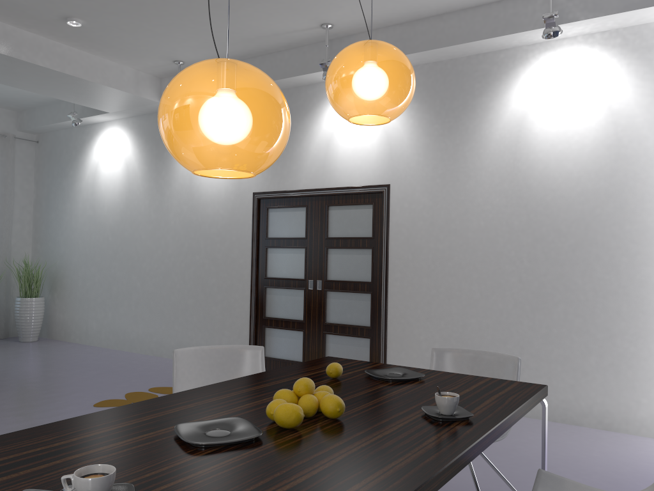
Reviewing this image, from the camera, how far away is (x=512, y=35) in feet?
15.5

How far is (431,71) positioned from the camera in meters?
5.39

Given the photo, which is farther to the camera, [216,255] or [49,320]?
[49,320]

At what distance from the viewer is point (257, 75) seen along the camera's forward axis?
1452 millimetres

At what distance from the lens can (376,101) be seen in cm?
212

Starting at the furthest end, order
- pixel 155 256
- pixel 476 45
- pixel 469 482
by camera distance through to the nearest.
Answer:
1. pixel 155 256
2. pixel 476 45
3. pixel 469 482

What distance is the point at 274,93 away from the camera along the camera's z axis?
1.47 m

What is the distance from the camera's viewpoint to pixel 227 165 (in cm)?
146

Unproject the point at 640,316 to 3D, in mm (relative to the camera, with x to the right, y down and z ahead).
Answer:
(2424, 545, 4374)

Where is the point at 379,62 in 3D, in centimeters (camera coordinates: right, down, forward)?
(19, -67, 208)

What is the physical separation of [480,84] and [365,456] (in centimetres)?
434

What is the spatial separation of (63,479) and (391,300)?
4537mm

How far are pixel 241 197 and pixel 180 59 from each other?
1.67 meters

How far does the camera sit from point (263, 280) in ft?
21.2

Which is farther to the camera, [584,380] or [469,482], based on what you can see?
[584,380]

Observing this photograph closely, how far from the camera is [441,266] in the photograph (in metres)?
5.28

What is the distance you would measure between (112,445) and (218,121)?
3.00ft

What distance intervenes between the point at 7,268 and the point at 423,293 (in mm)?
6621

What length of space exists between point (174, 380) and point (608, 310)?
11.2 feet

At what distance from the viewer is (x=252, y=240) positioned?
21.4 feet

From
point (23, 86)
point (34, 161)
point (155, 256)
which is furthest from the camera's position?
point (34, 161)

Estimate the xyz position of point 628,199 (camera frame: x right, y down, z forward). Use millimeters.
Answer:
(2367, -359, 4452)

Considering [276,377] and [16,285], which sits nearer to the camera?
[276,377]
